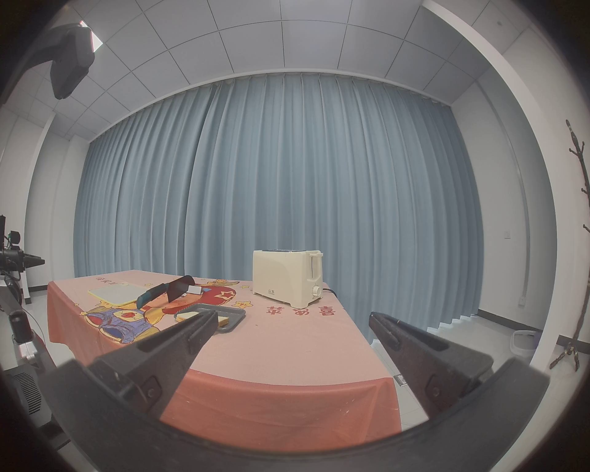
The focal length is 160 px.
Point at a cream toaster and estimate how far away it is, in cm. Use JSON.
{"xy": [283, 276], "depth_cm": 45.9}
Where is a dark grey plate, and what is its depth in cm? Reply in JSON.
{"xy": [236, 315], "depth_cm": 36.3}
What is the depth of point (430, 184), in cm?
127.2
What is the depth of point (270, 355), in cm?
22.5
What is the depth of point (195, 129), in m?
1.292
